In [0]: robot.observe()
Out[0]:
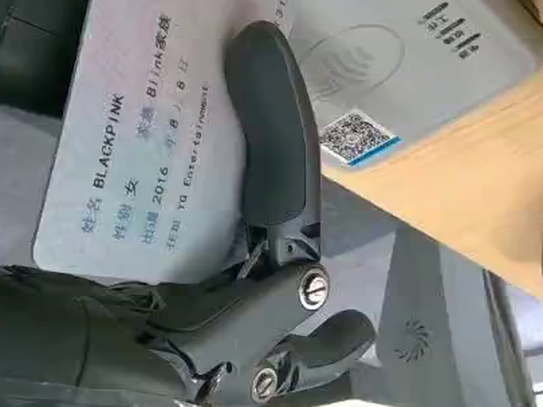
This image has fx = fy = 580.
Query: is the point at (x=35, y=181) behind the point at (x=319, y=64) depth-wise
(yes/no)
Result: yes
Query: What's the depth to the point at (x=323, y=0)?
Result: 146 mm
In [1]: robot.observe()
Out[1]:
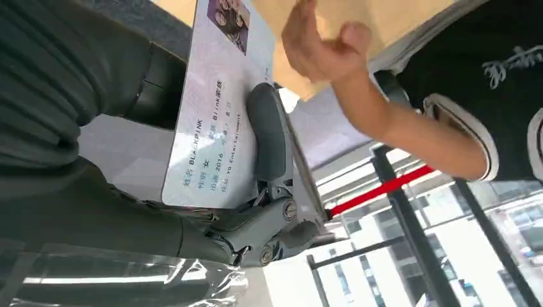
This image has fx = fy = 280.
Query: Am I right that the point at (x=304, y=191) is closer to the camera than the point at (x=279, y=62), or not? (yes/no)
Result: no
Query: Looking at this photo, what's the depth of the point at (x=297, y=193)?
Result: 1366 mm
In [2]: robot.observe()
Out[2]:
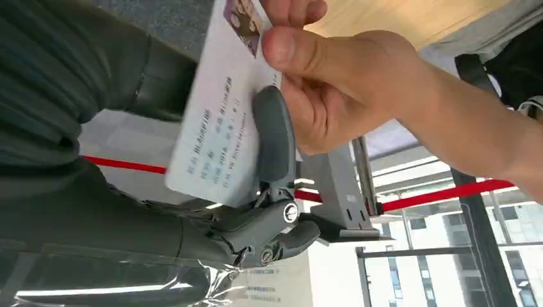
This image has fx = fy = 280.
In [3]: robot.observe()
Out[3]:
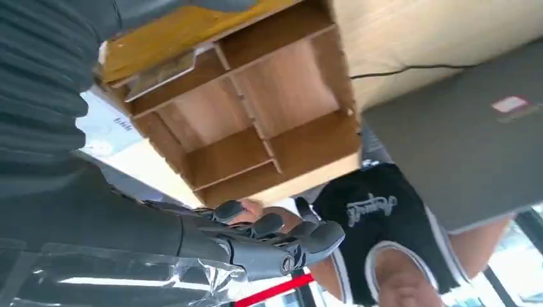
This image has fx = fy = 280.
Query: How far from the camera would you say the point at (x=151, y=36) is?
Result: 243 mm
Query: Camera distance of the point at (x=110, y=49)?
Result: 252 mm
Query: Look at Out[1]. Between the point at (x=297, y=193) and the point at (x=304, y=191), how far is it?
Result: 79 mm
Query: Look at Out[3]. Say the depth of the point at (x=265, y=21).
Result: 262 mm
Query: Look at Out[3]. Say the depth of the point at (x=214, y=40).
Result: 228 mm
